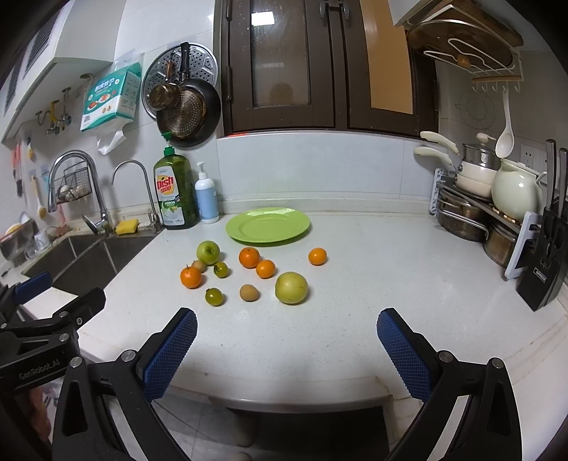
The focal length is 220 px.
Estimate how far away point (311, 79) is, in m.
0.550
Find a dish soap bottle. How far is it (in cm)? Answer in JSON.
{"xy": [172, 170], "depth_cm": 52.0}
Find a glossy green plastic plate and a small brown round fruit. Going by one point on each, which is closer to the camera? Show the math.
Glossy green plastic plate: pixel (263, 225), depth ~ 59.8 cm
Small brown round fruit: pixel (249, 293), depth ~ 33.3 cm
Compare the depths: 33.3 < 59.8
Answer: small brown round fruit
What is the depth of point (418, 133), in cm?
59.8
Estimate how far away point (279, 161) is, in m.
0.627
